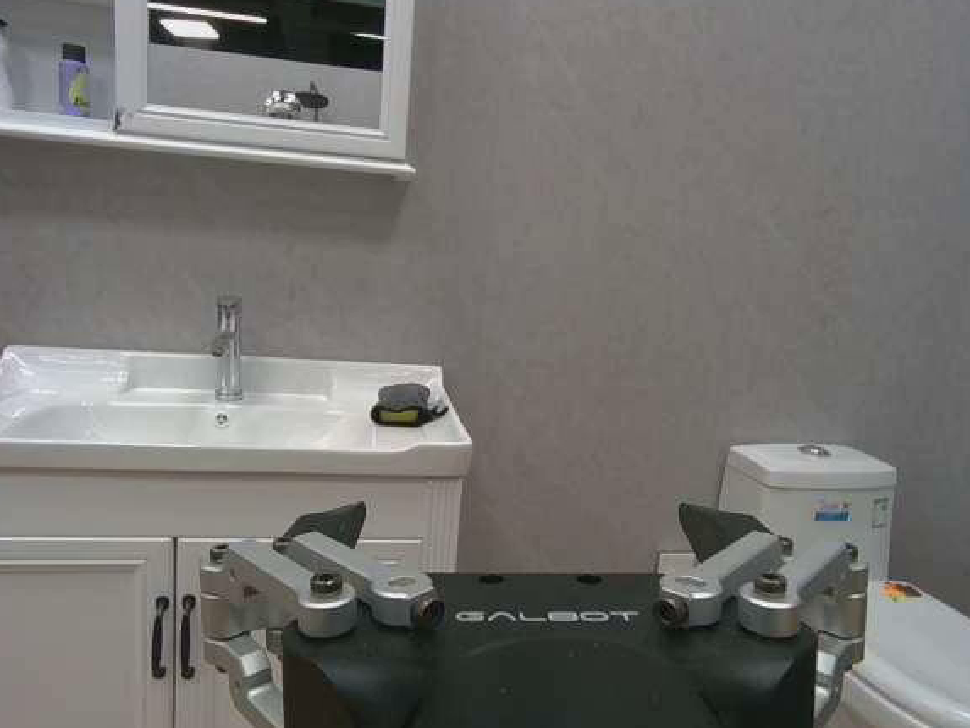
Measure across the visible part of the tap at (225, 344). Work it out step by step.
Actual size ~ 19.3 cm
Edge pixels: (225, 295), (227, 400)
Size in the image = sqrt((227 - 225)**2 + (400 - 295)**2) = 105 px
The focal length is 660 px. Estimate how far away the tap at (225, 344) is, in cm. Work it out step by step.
Distance from the camera = focal length * actual size / size in the image = 660 * 19.3 / 105 = 121.3 cm
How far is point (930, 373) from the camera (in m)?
1.574
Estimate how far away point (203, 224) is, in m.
1.221
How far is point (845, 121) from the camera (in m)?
1.424
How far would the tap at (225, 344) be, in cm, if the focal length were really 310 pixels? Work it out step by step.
Distance from the camera = focal length * actual size / size in the image = 310 * 19.3 / 105 = 57.0 cm
